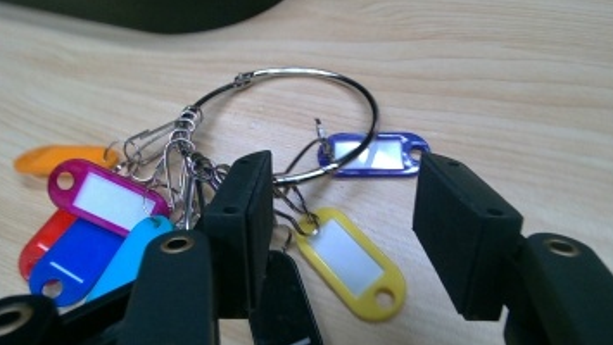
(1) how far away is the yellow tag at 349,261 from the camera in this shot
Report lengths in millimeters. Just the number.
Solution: 135
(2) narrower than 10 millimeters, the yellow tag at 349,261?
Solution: No
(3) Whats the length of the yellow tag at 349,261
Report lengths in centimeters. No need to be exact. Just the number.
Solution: 4
